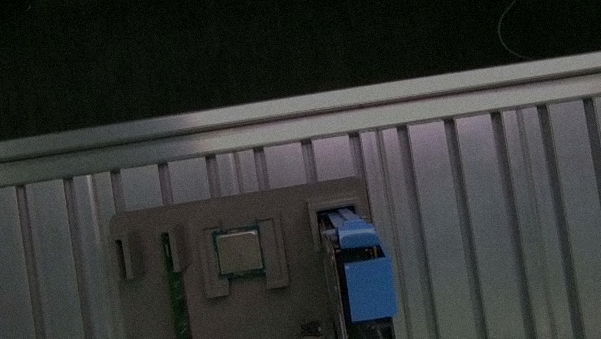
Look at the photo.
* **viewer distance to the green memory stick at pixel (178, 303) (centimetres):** 31.5
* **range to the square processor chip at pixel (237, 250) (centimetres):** 32.2
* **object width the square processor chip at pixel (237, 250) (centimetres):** 3.6
